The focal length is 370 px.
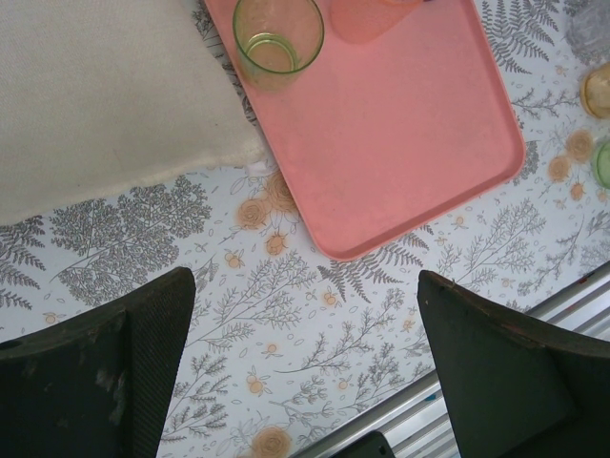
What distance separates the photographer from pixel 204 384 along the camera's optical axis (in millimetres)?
373

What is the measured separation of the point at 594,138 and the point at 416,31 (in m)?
0.263

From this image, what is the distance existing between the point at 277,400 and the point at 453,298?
0.326 meters

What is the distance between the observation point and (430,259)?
417mm

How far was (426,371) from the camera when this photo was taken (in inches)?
16.59

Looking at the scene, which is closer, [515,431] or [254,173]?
[515,431]

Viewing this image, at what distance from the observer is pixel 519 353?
0.077 meters

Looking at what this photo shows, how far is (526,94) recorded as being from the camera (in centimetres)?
43.3

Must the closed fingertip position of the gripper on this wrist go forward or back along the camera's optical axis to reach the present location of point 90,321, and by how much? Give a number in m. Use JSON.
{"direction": "back", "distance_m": 0.059}

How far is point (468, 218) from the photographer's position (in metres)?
0.424

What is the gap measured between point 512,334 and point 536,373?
1.1 cm

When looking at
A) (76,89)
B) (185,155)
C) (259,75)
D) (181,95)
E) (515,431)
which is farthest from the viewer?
(259,75)

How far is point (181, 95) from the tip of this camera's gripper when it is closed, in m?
0.179

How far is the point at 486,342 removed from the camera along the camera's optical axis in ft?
0.299

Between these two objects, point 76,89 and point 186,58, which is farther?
point 186,58

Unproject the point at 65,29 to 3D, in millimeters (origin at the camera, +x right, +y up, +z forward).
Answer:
(-137, 116, 215)

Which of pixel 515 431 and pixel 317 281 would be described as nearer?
pixel 515 431

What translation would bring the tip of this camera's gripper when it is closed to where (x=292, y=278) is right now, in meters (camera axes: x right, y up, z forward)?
(-0.011, -0.031, 0.237)

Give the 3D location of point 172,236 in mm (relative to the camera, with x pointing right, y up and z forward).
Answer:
(-125, -6, 362)

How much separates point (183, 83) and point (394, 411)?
15.40 inches

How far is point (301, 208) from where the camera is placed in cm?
38.2

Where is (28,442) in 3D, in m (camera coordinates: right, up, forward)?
(-0.048, -0.037, 0.065)

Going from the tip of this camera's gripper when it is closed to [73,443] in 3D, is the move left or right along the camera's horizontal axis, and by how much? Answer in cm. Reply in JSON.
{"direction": "left", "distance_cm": 4.8}

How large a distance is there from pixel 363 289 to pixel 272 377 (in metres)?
0.133

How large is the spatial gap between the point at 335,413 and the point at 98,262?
0.943 feet

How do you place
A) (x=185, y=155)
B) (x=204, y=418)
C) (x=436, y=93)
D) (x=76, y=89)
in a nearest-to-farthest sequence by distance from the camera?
1. (x=76, y=89)
2. (x=185, y=155)
3. (x=204, y=418)
4. (x=436, y=93)

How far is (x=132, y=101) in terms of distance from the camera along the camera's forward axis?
0.243m
